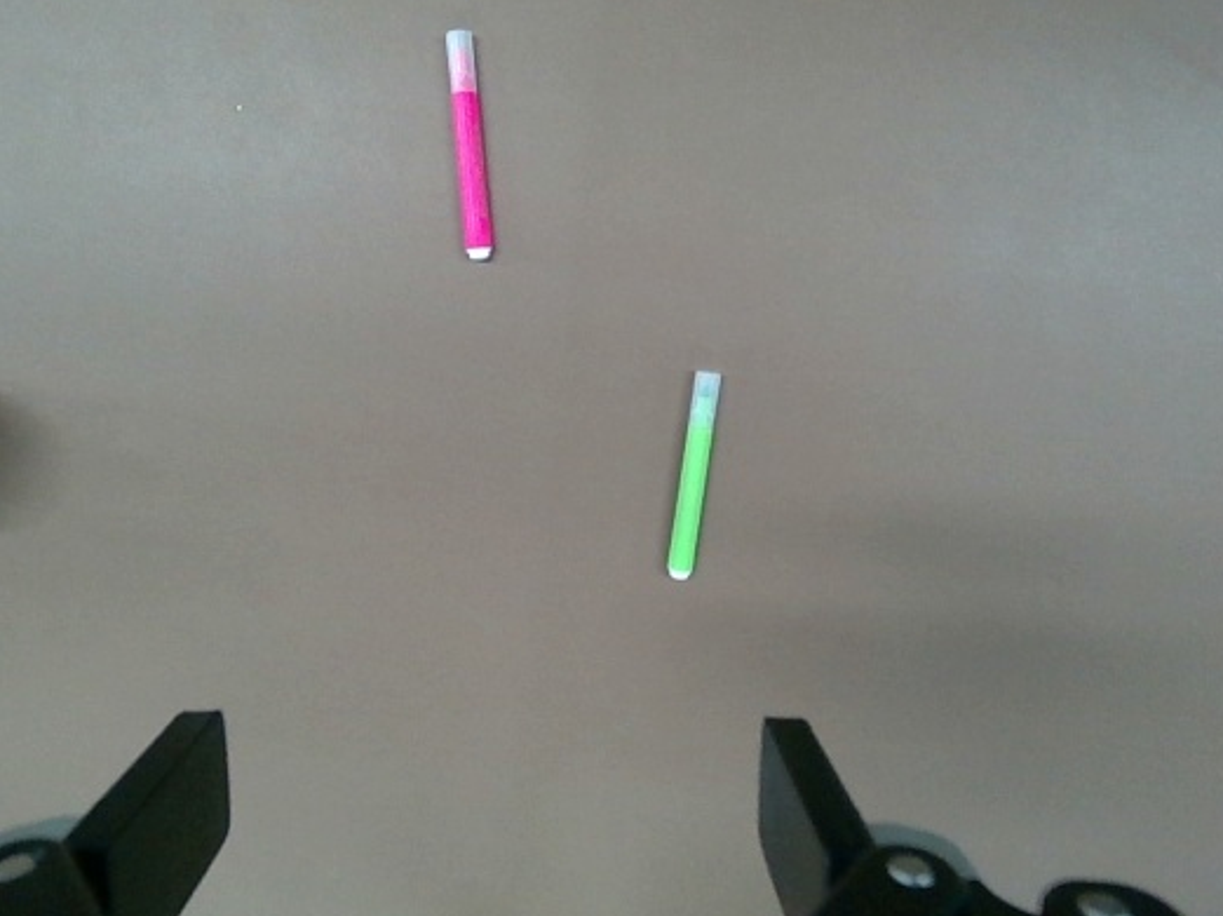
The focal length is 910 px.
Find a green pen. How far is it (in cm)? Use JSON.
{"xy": [707, 381], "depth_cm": 56.3}
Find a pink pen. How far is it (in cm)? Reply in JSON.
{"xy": [461, 43], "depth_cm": 53.2}
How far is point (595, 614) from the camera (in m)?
0.592
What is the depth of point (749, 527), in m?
0.579
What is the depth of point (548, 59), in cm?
54.1
